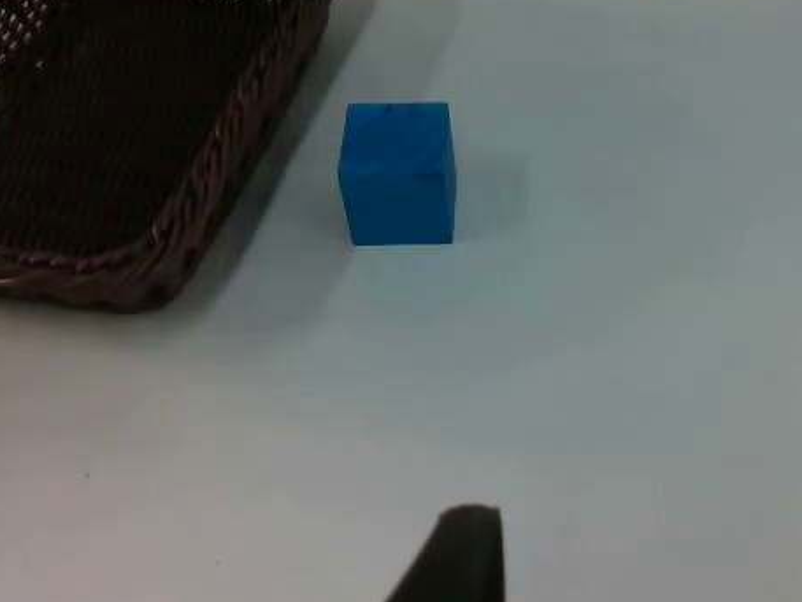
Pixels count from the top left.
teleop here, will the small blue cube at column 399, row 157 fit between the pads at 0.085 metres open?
yes

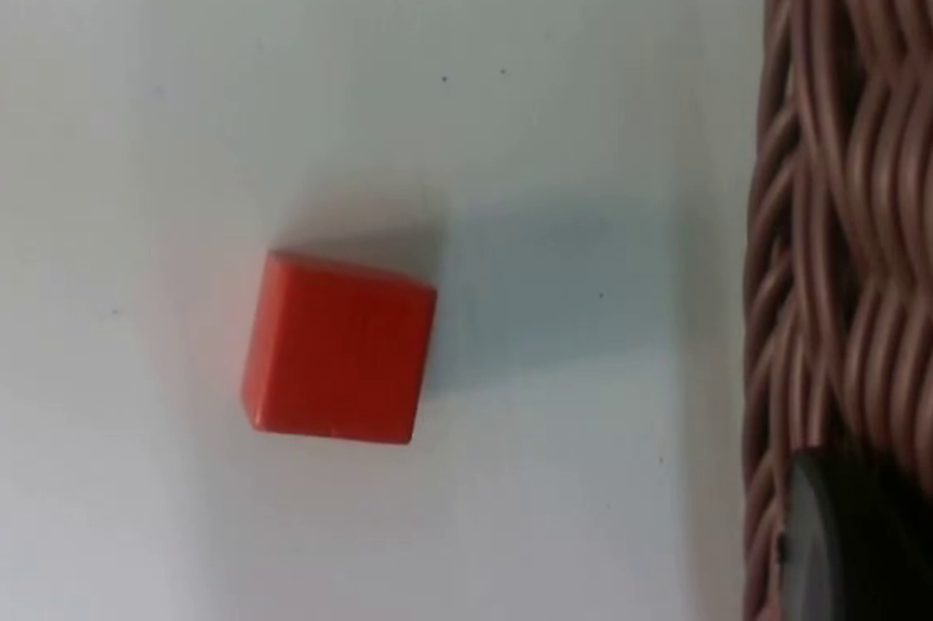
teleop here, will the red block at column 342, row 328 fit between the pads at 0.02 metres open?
no

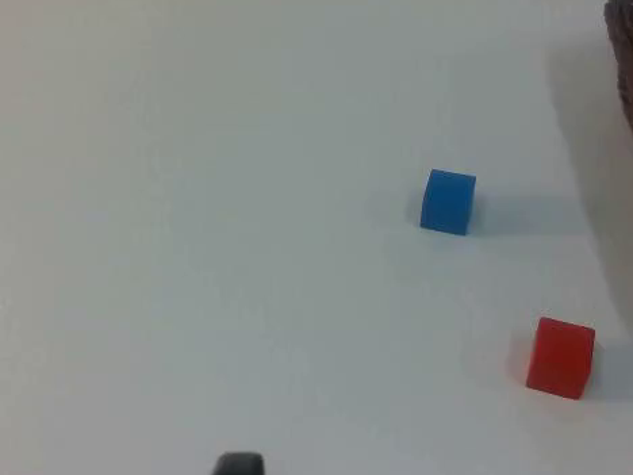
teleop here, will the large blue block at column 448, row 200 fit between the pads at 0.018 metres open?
no

